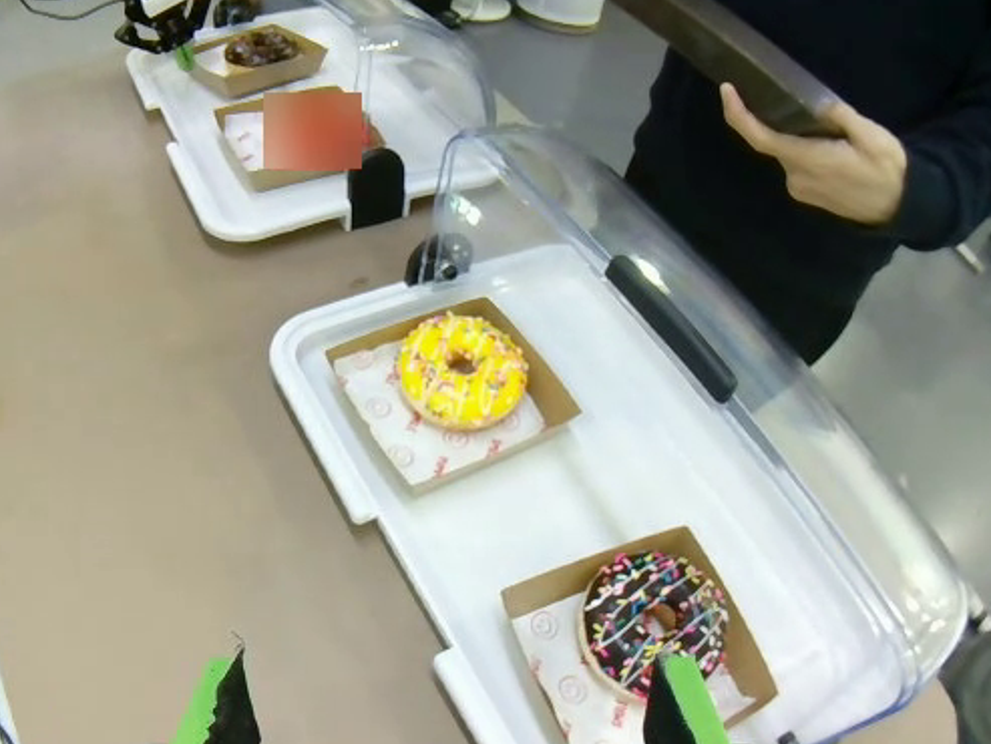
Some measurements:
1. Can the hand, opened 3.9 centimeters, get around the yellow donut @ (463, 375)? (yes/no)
No
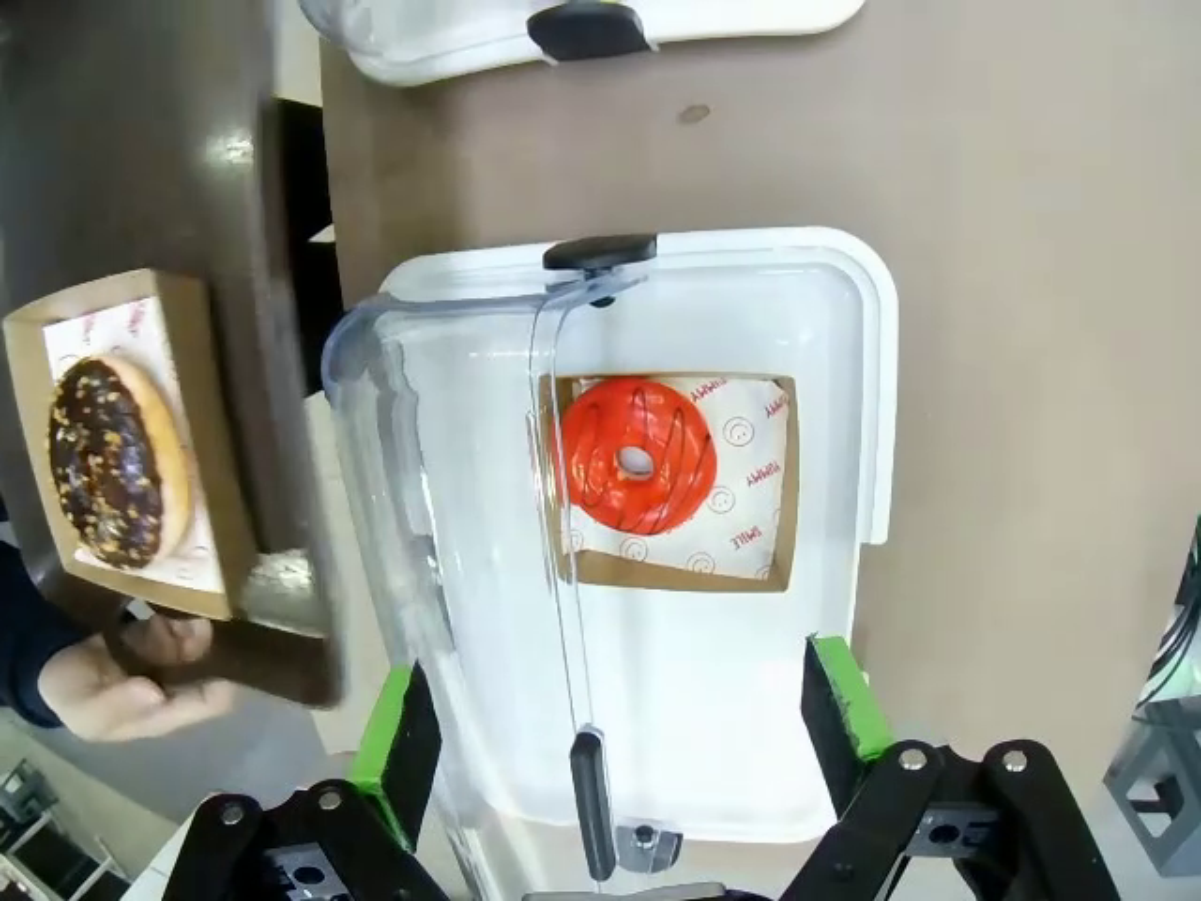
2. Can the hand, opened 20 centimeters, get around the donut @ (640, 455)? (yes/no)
Yes
